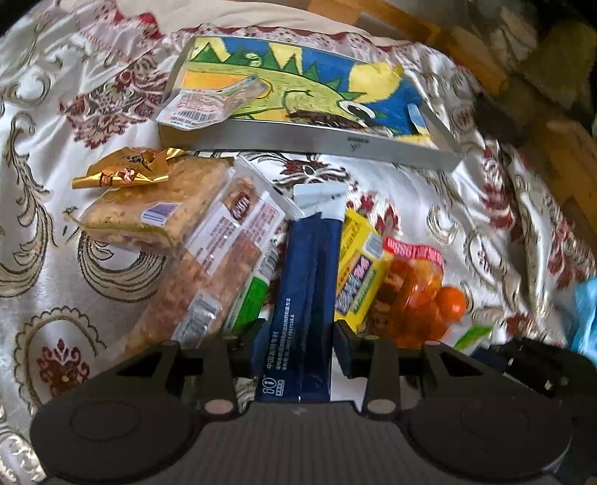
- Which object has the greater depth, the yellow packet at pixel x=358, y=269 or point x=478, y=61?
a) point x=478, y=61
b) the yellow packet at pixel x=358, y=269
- a) point x=478, y=61
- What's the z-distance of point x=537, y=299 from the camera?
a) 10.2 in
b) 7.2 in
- a) 10.2 in
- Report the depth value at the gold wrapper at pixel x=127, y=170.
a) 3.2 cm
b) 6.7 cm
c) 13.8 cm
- c) 13.8 cm
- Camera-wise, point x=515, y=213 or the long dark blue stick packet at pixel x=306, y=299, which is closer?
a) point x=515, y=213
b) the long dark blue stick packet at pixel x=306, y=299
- b) the long dark blue stick packet at pixel x=306, y=299
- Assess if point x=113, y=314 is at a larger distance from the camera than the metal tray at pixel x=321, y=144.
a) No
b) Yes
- a) No
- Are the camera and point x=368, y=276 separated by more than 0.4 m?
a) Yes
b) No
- b) No
